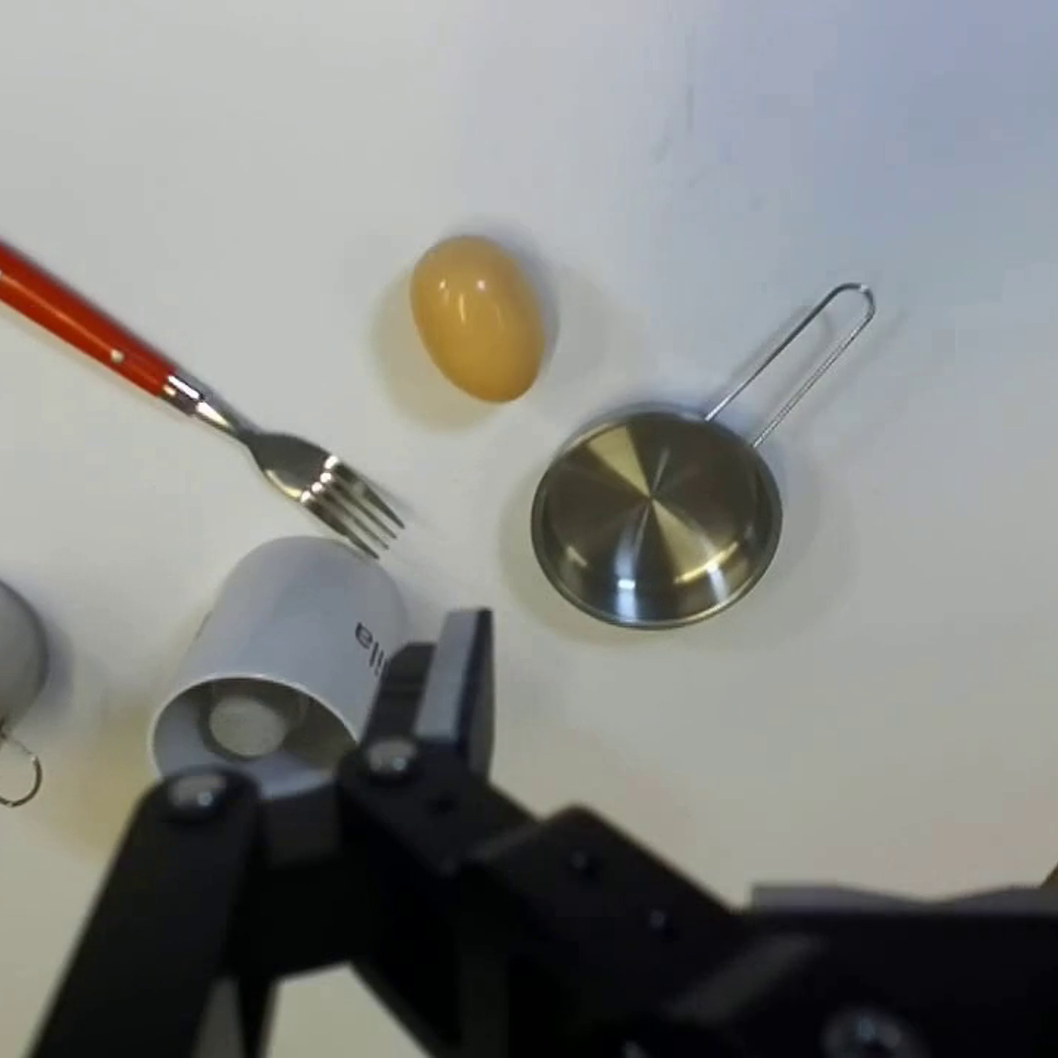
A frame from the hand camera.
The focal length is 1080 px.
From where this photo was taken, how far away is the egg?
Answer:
37.6 centimeters
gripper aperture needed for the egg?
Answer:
4.4 centimeters
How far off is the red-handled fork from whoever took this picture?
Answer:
40.5 centimeters
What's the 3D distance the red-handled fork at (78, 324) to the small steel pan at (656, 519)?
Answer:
23.1 centimeters
